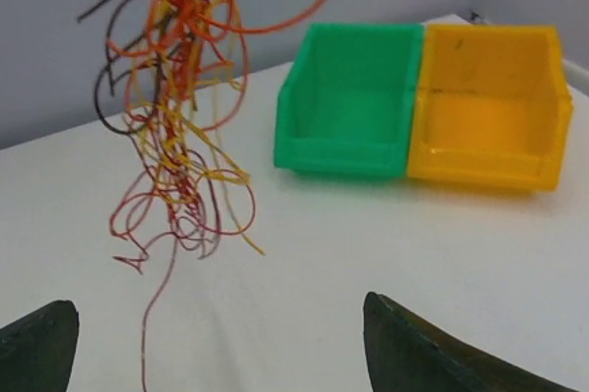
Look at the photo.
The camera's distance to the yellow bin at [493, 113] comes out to 55 centimeters.
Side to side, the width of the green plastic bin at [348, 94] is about 12 centimeters.
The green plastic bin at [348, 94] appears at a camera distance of 61 centimeters.
